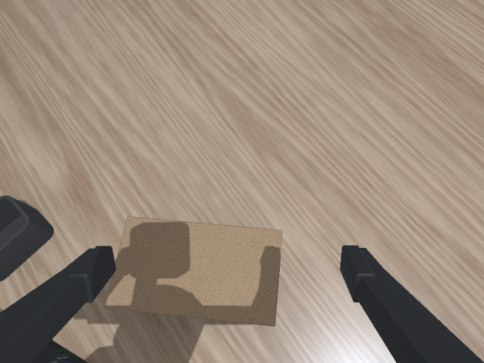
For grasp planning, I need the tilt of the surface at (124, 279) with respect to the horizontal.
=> 0°.
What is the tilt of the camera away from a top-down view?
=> 24°.
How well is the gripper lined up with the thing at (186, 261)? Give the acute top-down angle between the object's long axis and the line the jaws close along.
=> 6°.
